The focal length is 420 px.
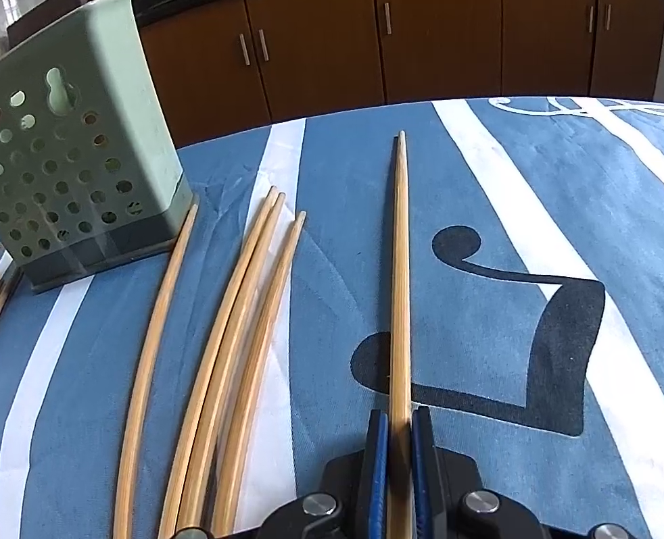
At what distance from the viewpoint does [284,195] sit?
0.771 feet

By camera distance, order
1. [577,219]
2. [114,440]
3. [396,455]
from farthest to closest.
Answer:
[577,219]
[114,440]
[396,455]

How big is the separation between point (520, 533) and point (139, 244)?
0.757 feet

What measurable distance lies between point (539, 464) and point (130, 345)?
0.577 feet

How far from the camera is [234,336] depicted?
163 millimetres

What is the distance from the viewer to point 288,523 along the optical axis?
70mm

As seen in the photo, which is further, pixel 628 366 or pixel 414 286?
pixel 414 286

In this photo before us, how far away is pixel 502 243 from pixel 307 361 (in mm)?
103

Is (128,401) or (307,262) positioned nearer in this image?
(128,401)

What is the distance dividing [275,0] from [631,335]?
1.287 meters

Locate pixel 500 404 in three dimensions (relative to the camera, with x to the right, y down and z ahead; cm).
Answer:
(5.5, 4.4, 12.4)

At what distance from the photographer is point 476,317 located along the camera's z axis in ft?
0.500

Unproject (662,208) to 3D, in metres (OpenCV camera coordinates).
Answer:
(0.187, -0.042, 0.185)

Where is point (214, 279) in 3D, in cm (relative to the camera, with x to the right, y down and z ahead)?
(-5.8, 0.4, 20.0)

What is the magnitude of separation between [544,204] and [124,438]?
0.745 ft

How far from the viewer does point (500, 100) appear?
1.029 feet

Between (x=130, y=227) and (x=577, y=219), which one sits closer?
(x=577, y=219)

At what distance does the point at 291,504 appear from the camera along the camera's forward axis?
75 millimetres

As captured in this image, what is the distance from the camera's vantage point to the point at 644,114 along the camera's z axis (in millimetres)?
283

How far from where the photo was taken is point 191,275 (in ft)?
0.675

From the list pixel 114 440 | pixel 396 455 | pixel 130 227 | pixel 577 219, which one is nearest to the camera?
pixel 396 455

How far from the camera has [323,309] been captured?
17.1 cm

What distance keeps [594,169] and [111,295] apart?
0.296m
